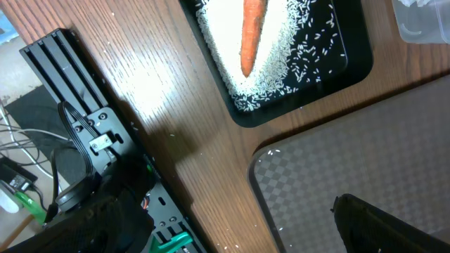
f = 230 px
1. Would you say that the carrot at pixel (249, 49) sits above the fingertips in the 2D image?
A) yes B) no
A) yes
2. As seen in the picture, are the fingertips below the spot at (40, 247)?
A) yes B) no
B) no
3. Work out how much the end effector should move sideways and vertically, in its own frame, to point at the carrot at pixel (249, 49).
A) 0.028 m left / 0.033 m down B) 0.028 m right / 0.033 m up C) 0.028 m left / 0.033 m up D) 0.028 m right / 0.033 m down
B) 0.028 m right / 0.033 m up
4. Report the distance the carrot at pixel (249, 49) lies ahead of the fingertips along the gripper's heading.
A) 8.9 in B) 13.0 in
A) 8.9 in
